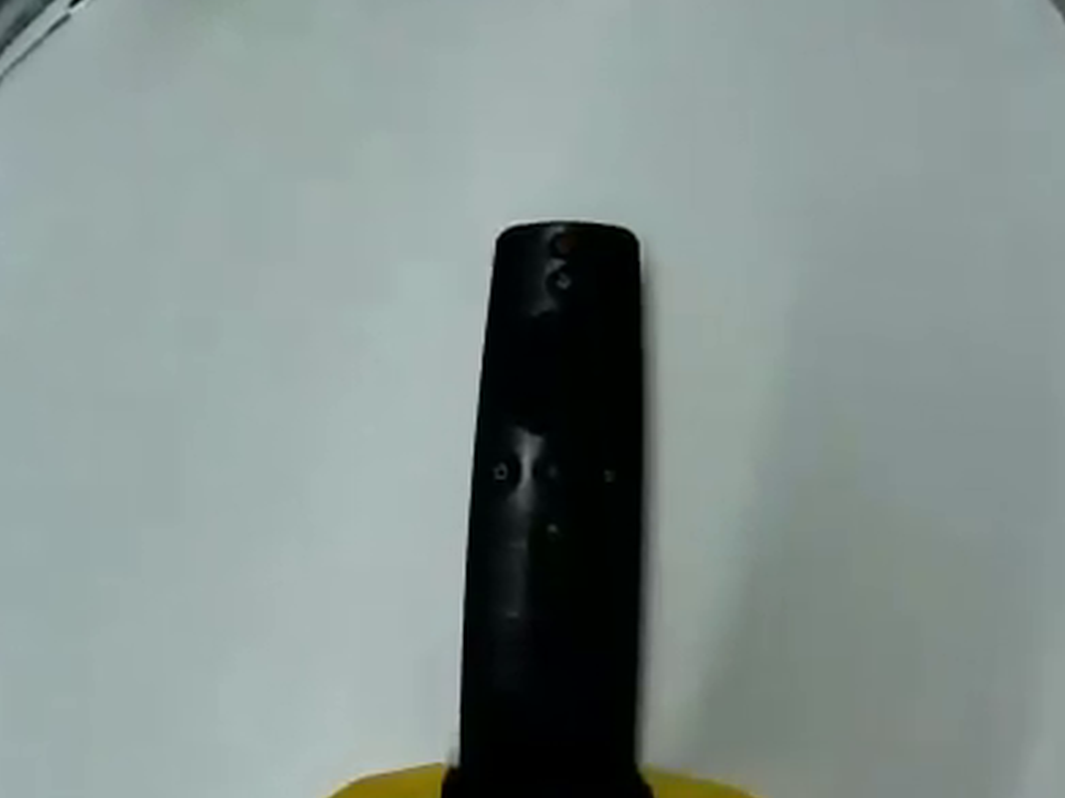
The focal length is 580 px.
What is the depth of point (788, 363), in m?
0.140
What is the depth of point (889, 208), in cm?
15.0
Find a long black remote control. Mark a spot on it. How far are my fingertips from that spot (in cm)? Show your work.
Where the fingertips would meet: pixel (547, 705), depth ≈ 12.4 cm
Long black remote control: pixel (557, 502), depth ≈ 11.5 cm
Ahead = object depth - fingertip depth = 11.5 - 12.4 = -0.9 cm
Right of the fingertips ≈ 0.2 cm
Down from the fingertips ≈ -4.7 cm
Distance = √(ahead² + right² + down²) = √((-0.9)² + 0.2² + (-4.7)²) = 4.8 cm
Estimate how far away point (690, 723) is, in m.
0.123
